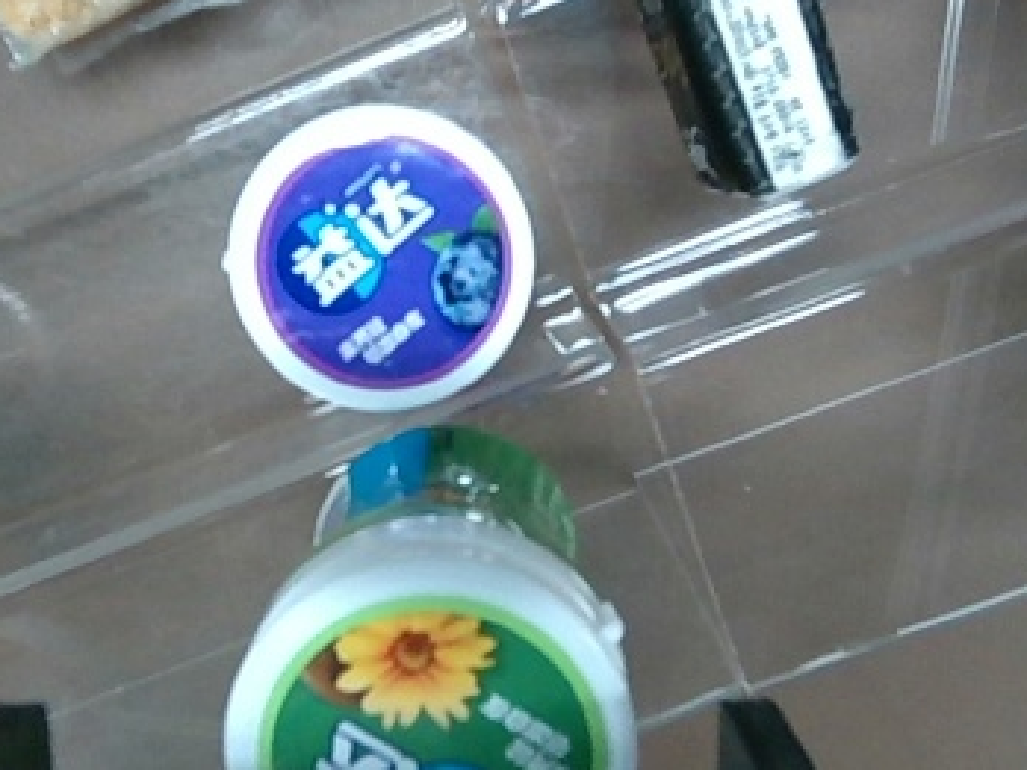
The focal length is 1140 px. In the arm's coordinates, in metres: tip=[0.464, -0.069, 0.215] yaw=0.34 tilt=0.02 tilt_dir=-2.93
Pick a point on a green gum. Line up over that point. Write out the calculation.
Green gum: at (426, 721)
Going straight down, the gripper lands at: (396, 713)
Error right in the image ≈ 0.004 m
Error up in the image ≈ 0.003 m
Image right, in the arm's axes = (cos(yaw), sin(yaw)) = (cos(0.34), sin(0.34)) = (0.943, 0.333)
Image up, in the arm's axes = (-sin(yaw), cos(yaw)) = (-0.333, 0.943)
Move = error right × image right + error up × image up = 0.004 × (0.943, 0.333) + 0.003 × (-0.333, 0.943) = (0.003, 0.004) m
Target = tip + move = (0.464, -0.069) + (0.003, 0.004) = (0.467, -0.065) m
Length of the move = √(0.003² + 0.004²) = 0.005 m
Lined up already (within 0.02 m)? 0.005 < 0.02, so yes
